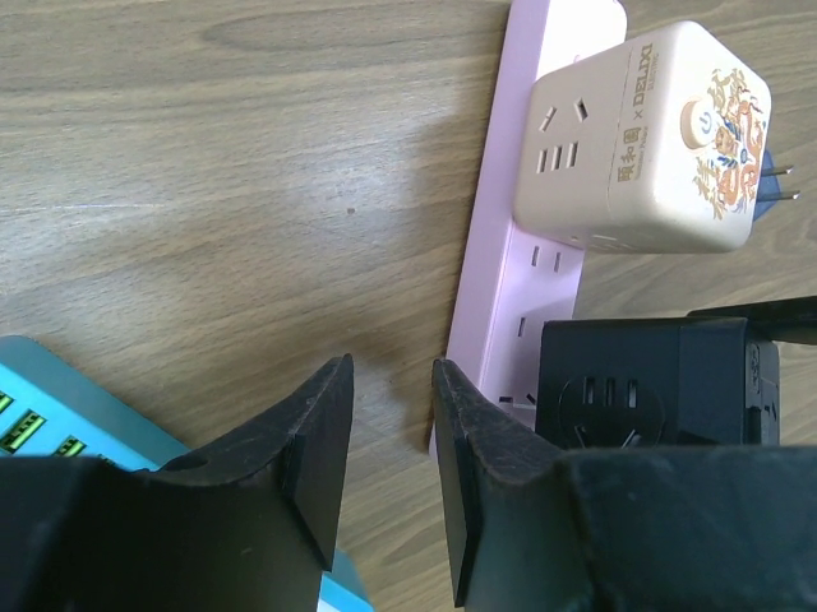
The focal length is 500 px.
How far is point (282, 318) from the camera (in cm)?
18.7
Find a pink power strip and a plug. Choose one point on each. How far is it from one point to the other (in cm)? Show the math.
Pink power strip: pixel (520, 277), depth ~ 19.2 cm
Plug: pixel (645, 139), depth ~ 13.4 cm
Difference in the image plane ~ 3.9 cm
Depth difference = 19.2 - 13.4 = 5.8 cm
Distance = sqrt(difference in the image plane**2 + depth difference**2) = sqrt(3.9**2 + 5.8**2) = 7.0 cm
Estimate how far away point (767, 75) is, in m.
0.278
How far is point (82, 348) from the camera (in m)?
0.162
